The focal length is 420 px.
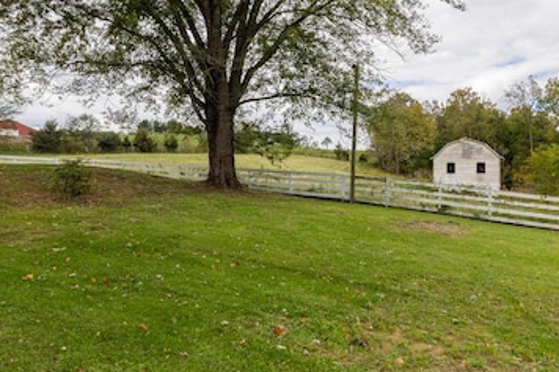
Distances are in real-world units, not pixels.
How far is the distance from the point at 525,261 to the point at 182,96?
12372 millimetres

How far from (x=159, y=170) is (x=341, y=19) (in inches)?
479

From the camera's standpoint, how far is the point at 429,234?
1010 cm

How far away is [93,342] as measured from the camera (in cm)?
405

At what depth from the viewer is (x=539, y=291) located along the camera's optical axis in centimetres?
590

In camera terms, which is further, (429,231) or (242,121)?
(242,121)

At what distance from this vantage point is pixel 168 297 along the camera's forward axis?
205 inches

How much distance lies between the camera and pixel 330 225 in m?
10.4

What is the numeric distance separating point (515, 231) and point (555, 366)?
8.55 metres

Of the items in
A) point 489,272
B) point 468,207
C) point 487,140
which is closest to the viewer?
point 489,272

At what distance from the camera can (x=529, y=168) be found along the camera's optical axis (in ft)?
101

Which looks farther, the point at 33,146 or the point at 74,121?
the point at 33,146

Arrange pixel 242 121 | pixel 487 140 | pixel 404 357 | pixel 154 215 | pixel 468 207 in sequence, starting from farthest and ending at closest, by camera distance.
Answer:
pixel 487 140 → pixel 242 121 → pixel 468 207 → pixel 154 215 → pixel 404 357

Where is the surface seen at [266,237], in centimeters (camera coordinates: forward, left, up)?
(851, 21, -102)

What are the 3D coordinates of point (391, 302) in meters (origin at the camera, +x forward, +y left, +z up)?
(5.41, -1.49, -1.51)

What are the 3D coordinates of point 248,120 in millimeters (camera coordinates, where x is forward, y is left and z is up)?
(16539, 1097, 2600)

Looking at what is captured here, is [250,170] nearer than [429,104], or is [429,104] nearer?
[250,170]

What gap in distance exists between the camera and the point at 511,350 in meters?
4.11

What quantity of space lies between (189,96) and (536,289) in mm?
12454

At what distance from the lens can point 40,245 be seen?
705cm

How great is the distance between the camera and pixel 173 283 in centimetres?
568

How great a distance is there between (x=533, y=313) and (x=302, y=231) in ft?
16.8

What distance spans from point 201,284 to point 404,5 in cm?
1071
